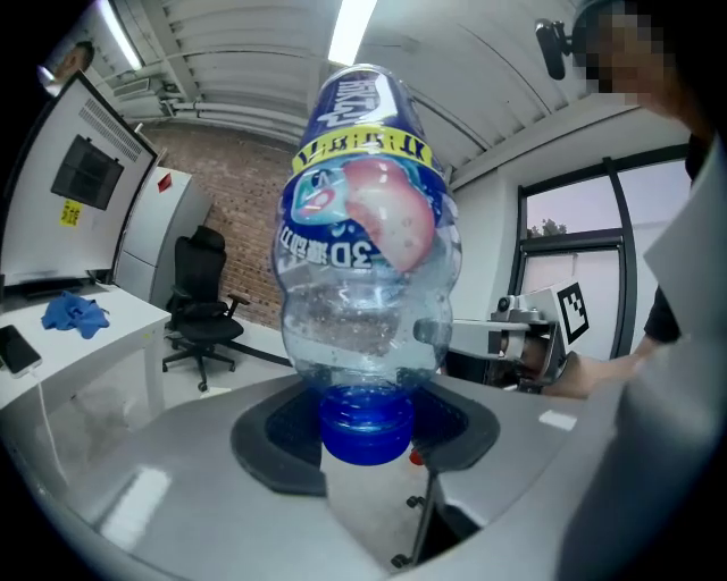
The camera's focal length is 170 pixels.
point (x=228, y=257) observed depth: 1.59 m.
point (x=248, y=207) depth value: 1.61 m.
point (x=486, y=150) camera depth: 1.29 m.
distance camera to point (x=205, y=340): 0.88 m.
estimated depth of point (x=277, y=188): 1.68 m.
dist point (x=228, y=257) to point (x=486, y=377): 2.19 m.
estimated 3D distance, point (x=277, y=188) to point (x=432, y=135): 1.82 m.
